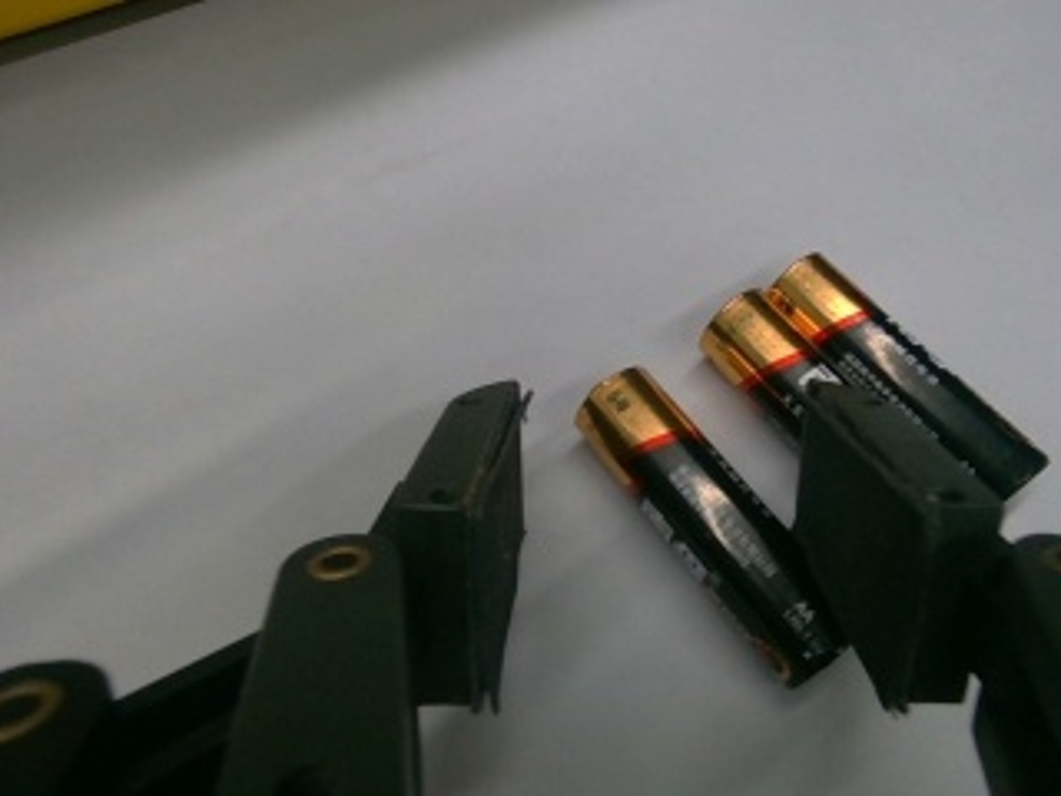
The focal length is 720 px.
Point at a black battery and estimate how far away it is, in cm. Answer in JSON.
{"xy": [757, 349], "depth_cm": 11.7}
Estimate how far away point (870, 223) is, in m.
0.14
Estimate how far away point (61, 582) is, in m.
0.10
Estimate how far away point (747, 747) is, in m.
0.09
